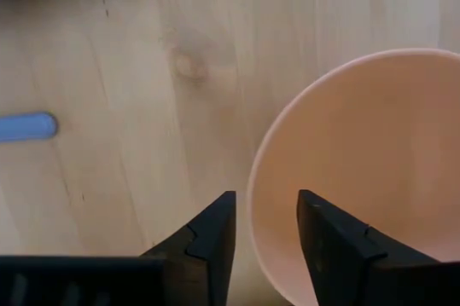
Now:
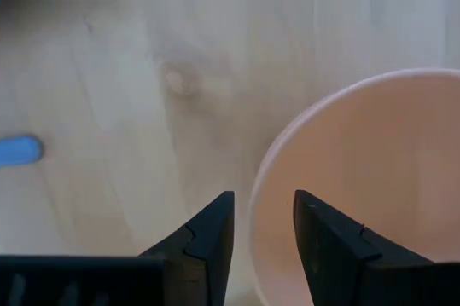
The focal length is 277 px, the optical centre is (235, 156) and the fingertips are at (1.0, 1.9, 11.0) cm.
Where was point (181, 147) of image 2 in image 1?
[187, 133]
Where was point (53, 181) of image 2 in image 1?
[65, 158]
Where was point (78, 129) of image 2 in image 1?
[91, 109]
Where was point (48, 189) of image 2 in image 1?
[60, 166]
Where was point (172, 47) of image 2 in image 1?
[183, 32]
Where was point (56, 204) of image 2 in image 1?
[67, 181]
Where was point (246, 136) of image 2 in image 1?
[247, 122]
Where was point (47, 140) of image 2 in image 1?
[61, 117]
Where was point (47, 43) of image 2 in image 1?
[65, 25]
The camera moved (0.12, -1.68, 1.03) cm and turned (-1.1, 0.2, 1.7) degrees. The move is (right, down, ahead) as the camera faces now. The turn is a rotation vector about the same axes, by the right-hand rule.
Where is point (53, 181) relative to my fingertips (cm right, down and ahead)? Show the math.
In image 1: (65, 158)
Lens distortion: small
Corrected for the turn = (65, 158) rotated by (1.1, -0.2, -1.7) degrees = (64, 158)
Parallax in y = 158 - 181 = -23 px
Pixels from centre = 158 - 156 = 2 px
Depth = (focal length * move down - pixels from centre * move ahead) / parallax = (277 * (-1.68) - 2 * 1.03) / (-23) = (-465.36 - 2.06) / (-23) = -467.42 / (-23) = 20.3 cm
Right of the camera ≈ -13.5 cm
Down from the camera ≈ 1.8 cm
From the fingertips = (right, down, depth) - fingertips = (-13.5, 1.8, 20.3) - (1.0, 1.9, 11.0) = (-14.5, -0.1, 9.3) cm
Between the fingers? no
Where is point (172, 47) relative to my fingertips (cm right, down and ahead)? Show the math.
In image 1: (183, 32)
Lens distortion: small
Corrected for the turn = (183, 32) rotated by (1.1, -0.2, -1.7) degrees = (178, 27)
Parallax in y = 27 - 47 = -20 px
Pixels from centre = 27 - 156 = -129 px
Depth = (focal length * move down - pixels from centre * move ahead) / parallax = (277 * (-1.68) - (-129) * 1.03) / (-20) = (-465.36 - (-132.87)) / (-20) = -332.49 / (-20) = 16.6 cm
Right of the camera = (x - centre x) * depth / focal length = (172 - 235) * 16.6 / 277 = -3.8 cm
Down from the camera = (y - centre y) * depth / focal length = (47 - 156) * 16.6 / 277 = -6.5 cm
From the fingertips = (right, down, depth) - fingertips = (-3.8, -6.5, 16.6) - (1.0, 1.9, 11.0) = (-4.8, -8.4, 5.6) cm
Between the fingers? no
